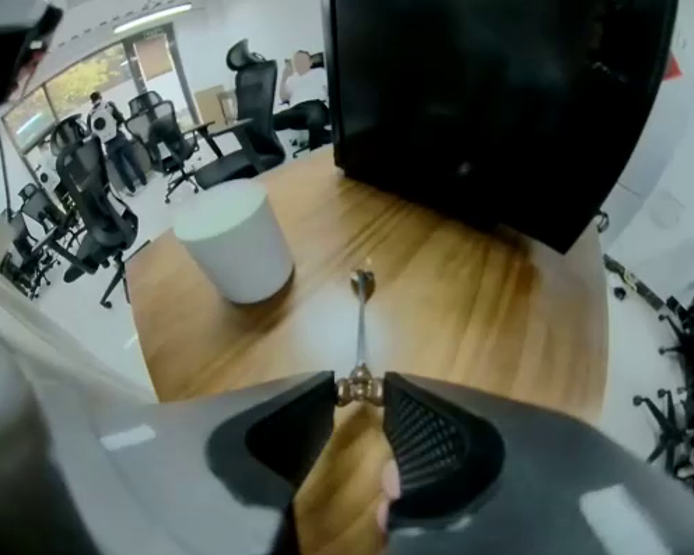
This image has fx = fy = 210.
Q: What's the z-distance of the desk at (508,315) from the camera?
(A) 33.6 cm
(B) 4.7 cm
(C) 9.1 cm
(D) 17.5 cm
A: (D) 17.5 cm
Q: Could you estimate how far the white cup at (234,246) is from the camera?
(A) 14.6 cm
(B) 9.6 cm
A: (A) 14.6 cm
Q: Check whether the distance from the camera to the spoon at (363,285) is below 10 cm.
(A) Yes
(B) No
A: (B) No
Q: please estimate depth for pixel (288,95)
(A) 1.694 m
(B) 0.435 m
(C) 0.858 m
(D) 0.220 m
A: (A) 1.694 m
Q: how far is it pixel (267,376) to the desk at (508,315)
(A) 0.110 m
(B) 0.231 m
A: (B) 0.231 m
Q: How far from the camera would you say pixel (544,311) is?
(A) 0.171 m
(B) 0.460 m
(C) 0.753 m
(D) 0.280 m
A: (A) 0.171 m
